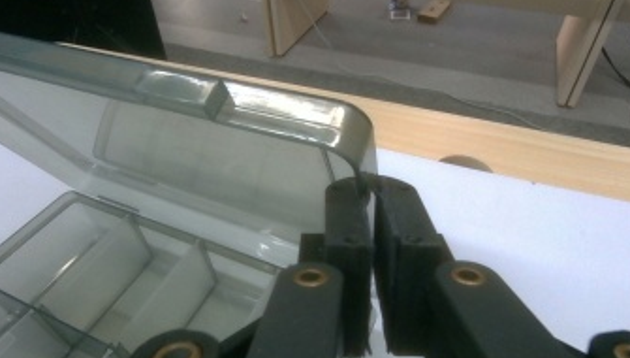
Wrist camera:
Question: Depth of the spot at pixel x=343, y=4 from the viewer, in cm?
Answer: 226.4 centimetres

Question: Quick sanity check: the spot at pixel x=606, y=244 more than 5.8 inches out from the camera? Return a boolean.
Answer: True

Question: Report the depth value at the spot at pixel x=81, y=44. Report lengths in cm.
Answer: 138.8 centimetres

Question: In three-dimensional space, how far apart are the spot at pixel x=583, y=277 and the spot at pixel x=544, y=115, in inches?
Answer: 56.4 inches

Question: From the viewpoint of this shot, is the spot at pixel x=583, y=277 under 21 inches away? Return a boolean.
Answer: True

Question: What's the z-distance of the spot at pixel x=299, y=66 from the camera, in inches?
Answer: 70.1 inches

